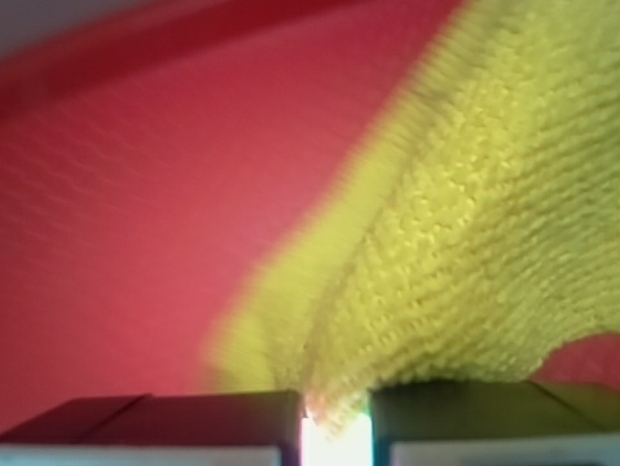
camera-to-spot at pixel column 74, row 299 distance: 0.162 metres.
estimated depth of the spot at pixel column 363, row 40: 0.177 metres.
the spot at pixel column 143, row 188 to the spot at pixel column 49, row 61 dist: 0.068 metres.
the spot at pixel column 40, row 254 / the spot at pixel column 91, row 330 distance: 0.039 metres.
lens-to-spot at pixel column 102, row 269 distance: 0.164 metres.
